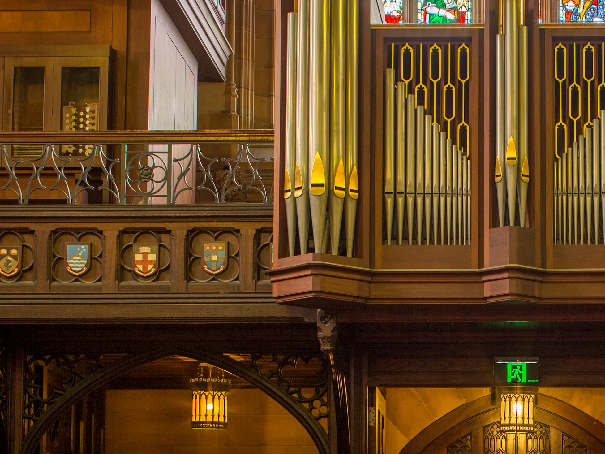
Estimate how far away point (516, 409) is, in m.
18.344
